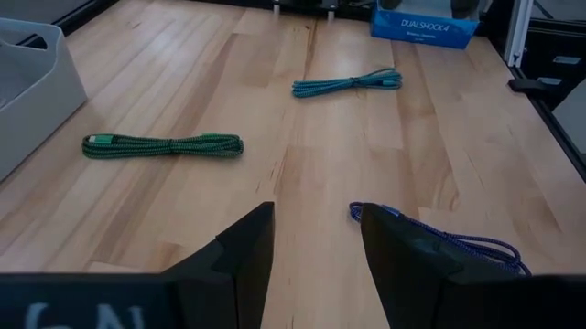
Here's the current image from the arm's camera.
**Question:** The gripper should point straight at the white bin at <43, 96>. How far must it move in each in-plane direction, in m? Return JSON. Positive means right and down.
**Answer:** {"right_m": -0.28, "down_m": -0.02}

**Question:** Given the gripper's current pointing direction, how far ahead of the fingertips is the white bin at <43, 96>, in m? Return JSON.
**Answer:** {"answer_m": 0.22}

